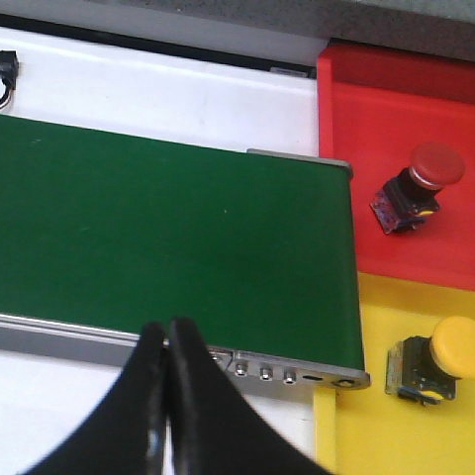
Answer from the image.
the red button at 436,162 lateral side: Right.
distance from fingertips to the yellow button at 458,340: 9.5 inches.
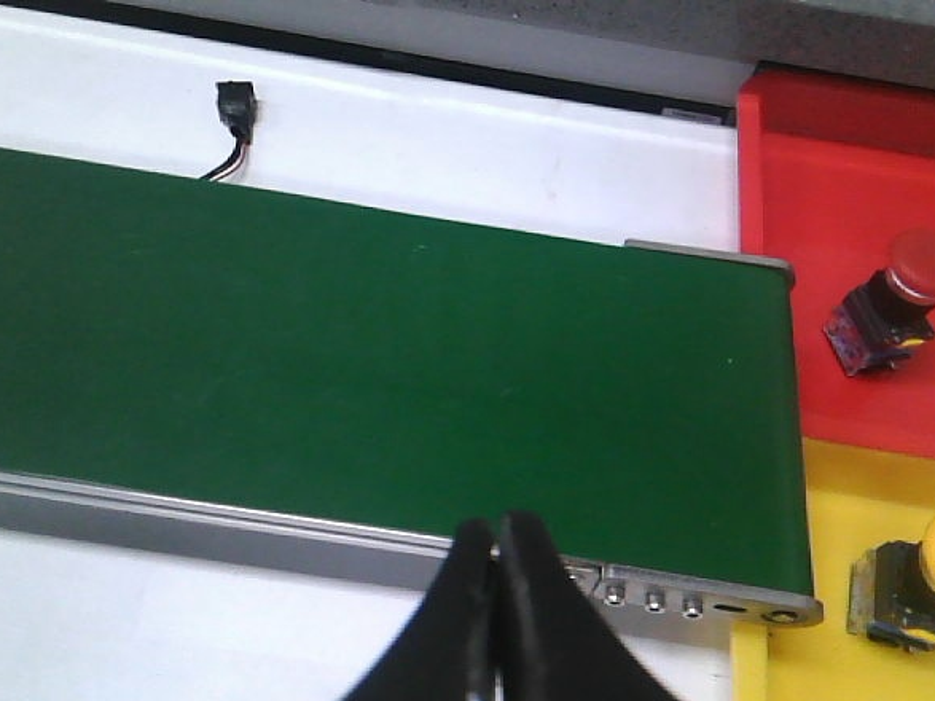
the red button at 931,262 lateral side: Right.
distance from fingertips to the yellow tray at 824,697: 10.7 inches.
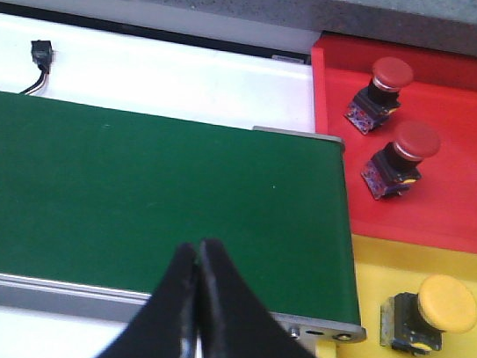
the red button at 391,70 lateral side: Right.
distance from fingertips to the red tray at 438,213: 14.6 inches.
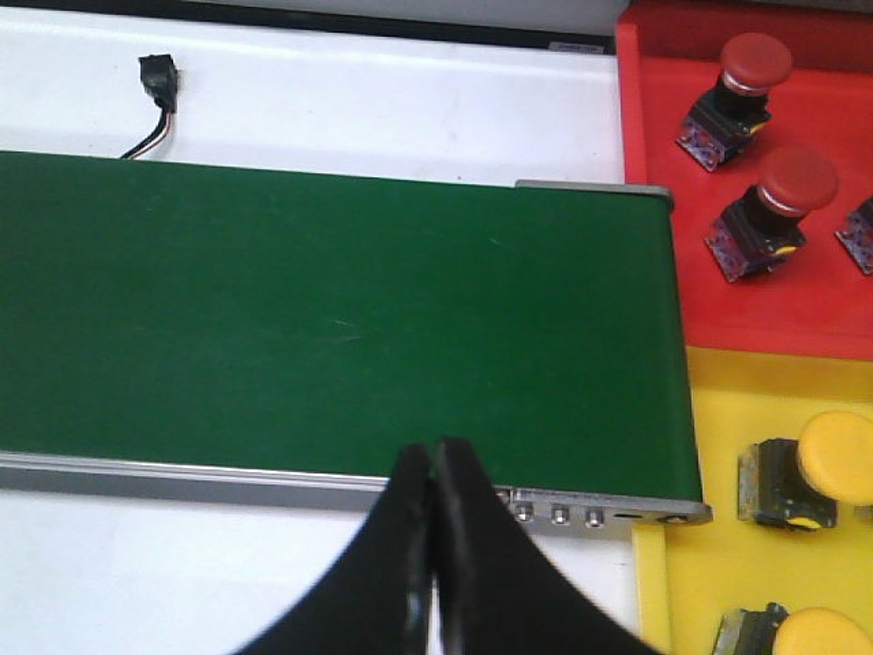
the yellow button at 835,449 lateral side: Right.
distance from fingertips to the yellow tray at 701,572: 9.9 inches.
